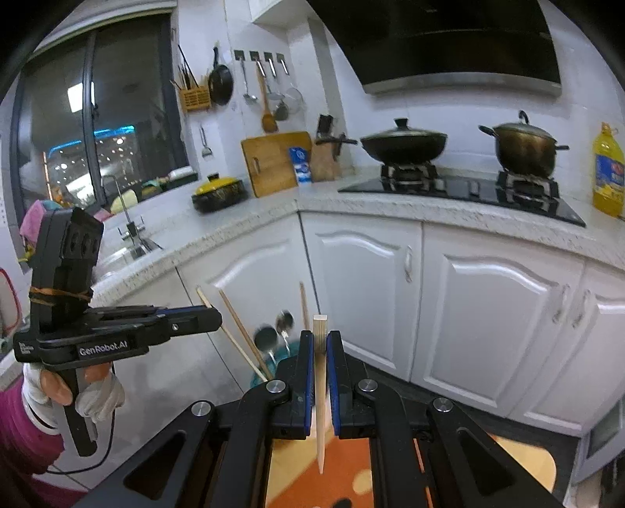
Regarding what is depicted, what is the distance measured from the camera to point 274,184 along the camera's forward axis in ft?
3.409

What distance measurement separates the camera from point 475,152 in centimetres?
75.2

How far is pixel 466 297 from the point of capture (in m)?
0.546

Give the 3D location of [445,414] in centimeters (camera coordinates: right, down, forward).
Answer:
(4.2, 4.4, 6.0)

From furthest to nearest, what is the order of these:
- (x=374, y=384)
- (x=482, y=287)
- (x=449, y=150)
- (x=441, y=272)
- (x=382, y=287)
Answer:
1. (x=449, y=150)
2. (x=382, y=287)
3. (x=441, y=272)
4. (x=482, y=287)
5. (x=374, y=384)

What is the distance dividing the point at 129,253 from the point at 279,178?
2.431 ft

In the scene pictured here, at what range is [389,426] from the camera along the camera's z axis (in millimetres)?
59

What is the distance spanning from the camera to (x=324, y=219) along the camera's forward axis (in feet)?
2.554

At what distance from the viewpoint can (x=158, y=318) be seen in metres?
0.138

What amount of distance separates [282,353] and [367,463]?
22.8 centimetres

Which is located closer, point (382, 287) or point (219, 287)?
point (219, 287)

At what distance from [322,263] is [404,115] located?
0.805 meters

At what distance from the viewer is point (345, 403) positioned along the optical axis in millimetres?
73

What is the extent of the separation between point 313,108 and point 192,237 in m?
0.928

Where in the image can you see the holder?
(274, 364)

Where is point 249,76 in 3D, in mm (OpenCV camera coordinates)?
(-302, -934, 797)

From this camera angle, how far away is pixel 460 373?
2.162 ft

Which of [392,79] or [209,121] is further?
[209,121]
